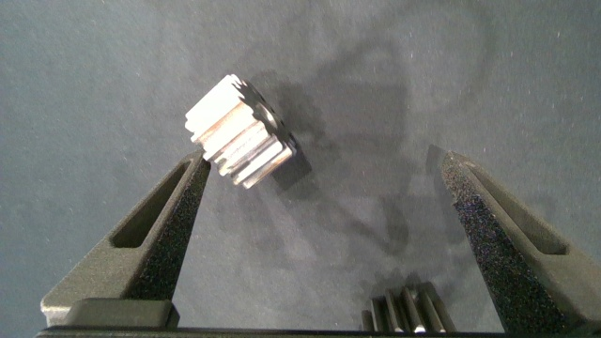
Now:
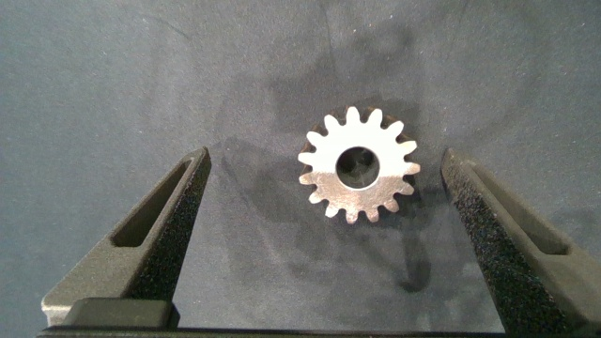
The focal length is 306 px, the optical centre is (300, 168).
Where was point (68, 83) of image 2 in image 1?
[65, 30]
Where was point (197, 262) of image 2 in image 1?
hidden
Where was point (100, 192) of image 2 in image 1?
[98, 135]
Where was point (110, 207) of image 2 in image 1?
[108, 149]
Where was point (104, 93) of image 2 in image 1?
[99, 39]
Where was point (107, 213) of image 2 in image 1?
[106, 155]
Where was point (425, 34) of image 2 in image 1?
out of view
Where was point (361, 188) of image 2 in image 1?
moved
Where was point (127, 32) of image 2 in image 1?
out of view
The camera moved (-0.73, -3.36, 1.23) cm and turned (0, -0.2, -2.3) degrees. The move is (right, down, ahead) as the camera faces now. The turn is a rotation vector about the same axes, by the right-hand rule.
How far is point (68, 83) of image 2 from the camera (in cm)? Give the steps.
Same point in image 1: (65, 30)
Lens distortion: small
Corrected for the turn = (65, 30) rotated by (0, 0.2, 2.3) degrees = (72, 21)
Disparity in y = 21 - 83 = -62 px
Pixels from centre = 21 - 168 = -147 px
Depth = (focal length * move down - pixels from centre * move ahead) / disparity = (306 * (-3.36) - (-147) * 1.23) / (-62) = (-1028.16 - (-180.81)) / (-62) = -847.35 / (-62) = 13.7 cm
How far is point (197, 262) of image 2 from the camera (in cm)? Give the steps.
Same point in image 1: hidden, so can't triangulate
Estimated depth ≈ 15.2 cm
